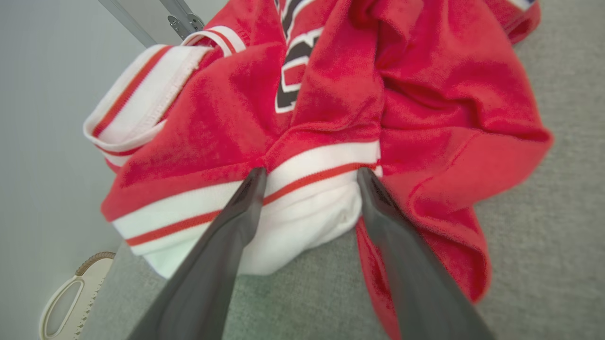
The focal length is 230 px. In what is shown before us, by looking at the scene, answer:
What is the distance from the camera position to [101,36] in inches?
16.64

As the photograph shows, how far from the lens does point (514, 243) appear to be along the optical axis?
0.070 m

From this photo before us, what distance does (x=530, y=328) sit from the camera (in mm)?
60

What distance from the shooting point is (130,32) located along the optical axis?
18.10 inches

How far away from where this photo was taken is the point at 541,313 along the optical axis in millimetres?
60

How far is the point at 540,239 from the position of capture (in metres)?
0.067

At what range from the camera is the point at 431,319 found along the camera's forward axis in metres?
0.053
